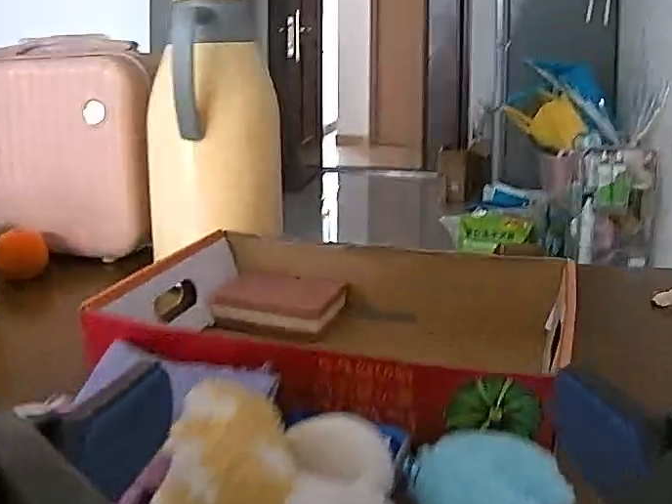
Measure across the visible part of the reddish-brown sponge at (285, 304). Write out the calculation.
Real size ≈ 11.4 cm
Edge pixels: (213, 295), (339, 312)
Size in the image = √((339 − 213)² + (312 − 295)²) = 127 px
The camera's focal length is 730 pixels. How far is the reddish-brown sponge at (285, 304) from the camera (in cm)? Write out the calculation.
Distance = focal length × real size / size in the image = 730 × 11.4 / 127 = 65.5 cm
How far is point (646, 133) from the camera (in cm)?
236.6
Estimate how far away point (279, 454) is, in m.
0.290
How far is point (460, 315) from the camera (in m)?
0.633
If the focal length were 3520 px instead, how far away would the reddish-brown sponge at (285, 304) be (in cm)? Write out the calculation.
Distance = focal length × real size / size in the image = 3520 × 11.4 / 127 = 316.0 cm
